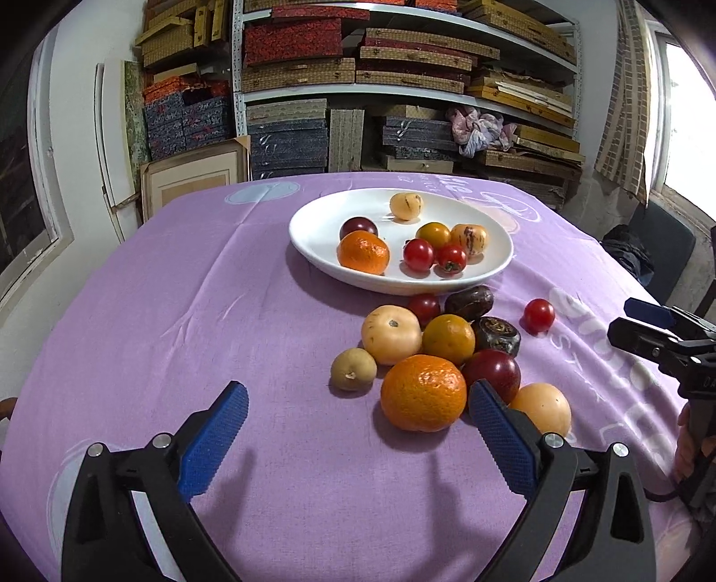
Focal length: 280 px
[request] Seen from the camera, does the yellow-orange tomato at pixel x=449, y=339 appear farther or closer than the orange tomato at pixel x=433, y=234?
[reply] closer
[request] Compared with the white plate at pixel x=313, y=224, is the small red tomato at pixel x=424, y=305 farther from the camera or closer to it?
[reply] closer
[request] Keeping the white plate at pixel x=313, y=224 where it is, which way must the small red tomato at pixel x=424, y=305 be moved to reach it, right or left?
[reply] left
[request] Toward the pale peach-coloured fruit at pixel x=544, y=405: must the mandarin at pixel x=364, y=252 shift left or right in the frame?
[reply] right
[request] Relative to the orange tomato at pixel x=433, y=234, is the pale peach-coloured fruit at pixel x=544, y=405 on the left or the right in the image?
[reply] right
